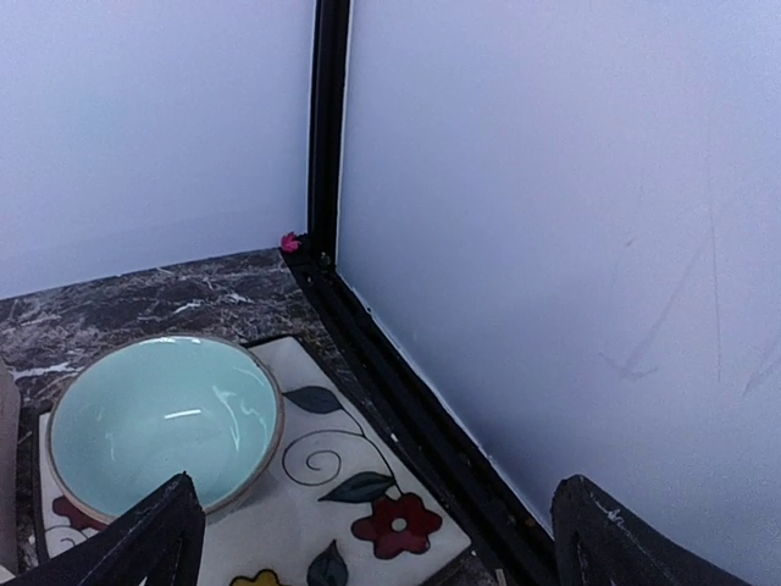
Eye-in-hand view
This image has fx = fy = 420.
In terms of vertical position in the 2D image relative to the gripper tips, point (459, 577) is further down.
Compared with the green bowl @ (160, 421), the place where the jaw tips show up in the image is lower.
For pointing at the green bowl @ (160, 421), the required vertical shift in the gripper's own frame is down.
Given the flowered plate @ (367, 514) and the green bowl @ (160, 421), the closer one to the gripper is the flowered plate.
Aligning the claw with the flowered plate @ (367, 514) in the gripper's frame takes 0.7 cm left and 10.7 cm down.
